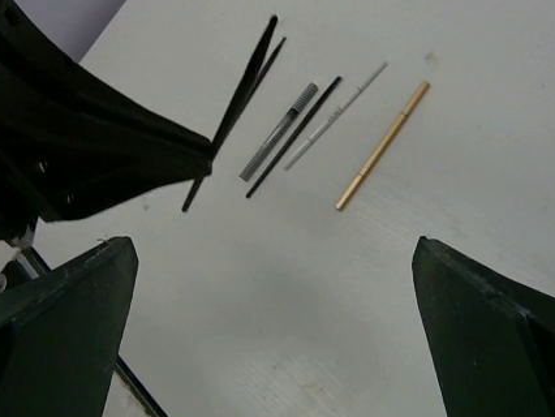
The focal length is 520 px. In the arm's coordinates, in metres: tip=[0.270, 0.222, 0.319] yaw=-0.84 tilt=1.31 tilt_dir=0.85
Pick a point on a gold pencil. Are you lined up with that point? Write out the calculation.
Gold pencil: at (381, 145)
Where the gripper would land, going straight down: (443, 351)
Offset right in the picture ≈ -0.032 m
Offset up in the picture ≈ 0.191 m
Picture right, in the arm's axes = (cos(yaw), sin(yaw)) = (cos(-0.84), sin(-0.84)) = (0.667, -0.745)
Picture up, in the arm's axes = (-sin(yaw), cos(yaw)) = (0.745, 0.667)
Move = offset right * picture right + offset up * picture up = -0.032 * (0.667, -0.745) + 0.191 * (0.745, 0.667) = (0.121, 0.151) m
Goal = tip + move = (0.270, 0.222) + (0.121, 0.151) = (0.391, 0.373) m
Length of the move = sqrt(0.121^2 + 0.151^2) = 0.193 m
Lined up (within 0.02 m)? 0.193 >= 0.02, so no
